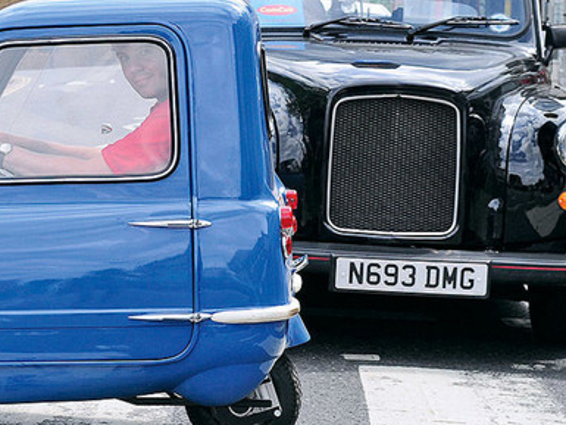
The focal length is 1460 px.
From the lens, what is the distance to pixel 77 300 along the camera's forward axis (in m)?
4.72

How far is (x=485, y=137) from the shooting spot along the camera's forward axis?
6.89 meters

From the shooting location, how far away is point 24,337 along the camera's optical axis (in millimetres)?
4731

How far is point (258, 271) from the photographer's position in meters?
4.78

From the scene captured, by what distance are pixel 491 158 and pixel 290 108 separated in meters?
0.96

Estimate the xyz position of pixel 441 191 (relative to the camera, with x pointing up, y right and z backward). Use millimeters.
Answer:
(95, 734, -6869)

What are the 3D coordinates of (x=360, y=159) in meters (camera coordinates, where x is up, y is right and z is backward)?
(0.25, 0.36, -6.86)

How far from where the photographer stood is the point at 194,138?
4832mm

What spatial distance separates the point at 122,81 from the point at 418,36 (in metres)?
3.39

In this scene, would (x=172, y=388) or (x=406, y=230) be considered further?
(x=406, y=230)

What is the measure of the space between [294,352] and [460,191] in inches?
44.2

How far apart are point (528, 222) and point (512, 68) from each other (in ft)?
3.37

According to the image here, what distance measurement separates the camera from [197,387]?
483 cm

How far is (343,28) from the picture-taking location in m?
8.04

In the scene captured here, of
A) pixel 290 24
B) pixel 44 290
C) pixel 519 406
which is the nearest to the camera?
pixel 44 290

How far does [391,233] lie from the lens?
271 inches

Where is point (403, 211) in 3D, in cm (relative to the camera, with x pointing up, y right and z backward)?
(1, 56, -689)

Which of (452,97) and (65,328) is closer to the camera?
(65,328)

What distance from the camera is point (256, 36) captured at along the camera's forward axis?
16.4ft

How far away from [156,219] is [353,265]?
6.99 feet

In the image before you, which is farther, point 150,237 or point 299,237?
point 299,237

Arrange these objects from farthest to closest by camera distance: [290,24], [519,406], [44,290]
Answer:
[290,24], [519,406], [44,290]

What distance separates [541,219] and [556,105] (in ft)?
1.83
